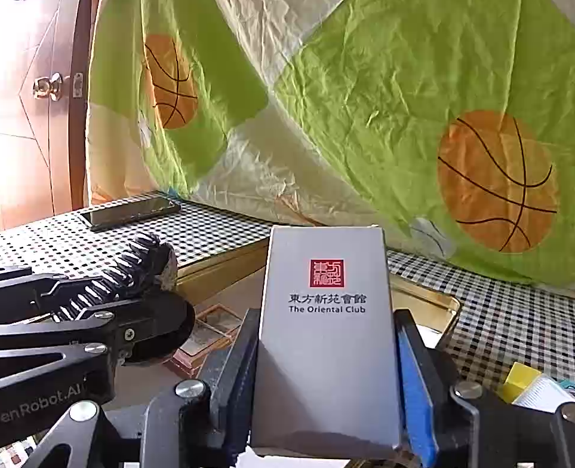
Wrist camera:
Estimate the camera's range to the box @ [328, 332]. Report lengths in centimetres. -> ~10.5cm
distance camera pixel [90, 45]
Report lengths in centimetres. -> ~64.1cm
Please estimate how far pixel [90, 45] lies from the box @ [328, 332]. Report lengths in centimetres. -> ~82.2cm
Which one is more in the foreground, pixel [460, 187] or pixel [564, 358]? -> pixel [564, 358]
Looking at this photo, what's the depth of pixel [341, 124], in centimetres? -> ~44.1cm
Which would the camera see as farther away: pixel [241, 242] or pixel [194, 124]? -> pixel [194, 124]
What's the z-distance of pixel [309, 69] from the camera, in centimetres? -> ~43.3cm
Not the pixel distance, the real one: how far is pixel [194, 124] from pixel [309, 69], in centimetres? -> ~21.8cm
